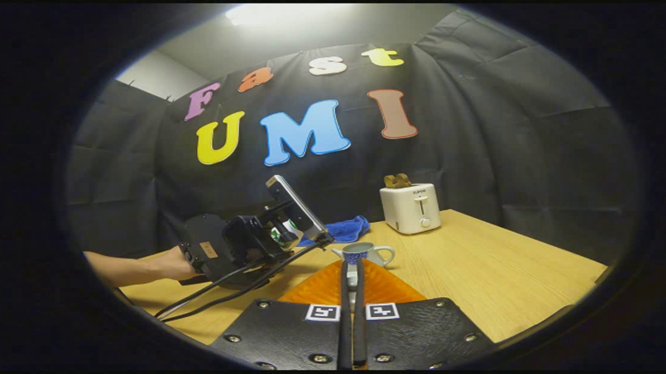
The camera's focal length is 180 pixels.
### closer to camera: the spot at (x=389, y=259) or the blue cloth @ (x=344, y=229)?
the spot at (x=389, y=259)

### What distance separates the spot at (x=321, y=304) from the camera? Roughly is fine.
7 cm

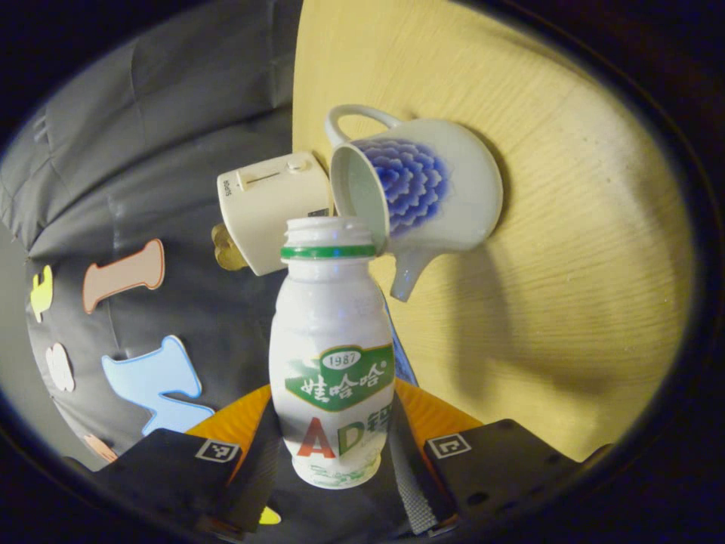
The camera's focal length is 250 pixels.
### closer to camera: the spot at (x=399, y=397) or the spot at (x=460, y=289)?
the spot at (x=399, y=397)

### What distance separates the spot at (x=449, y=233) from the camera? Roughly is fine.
12 cm

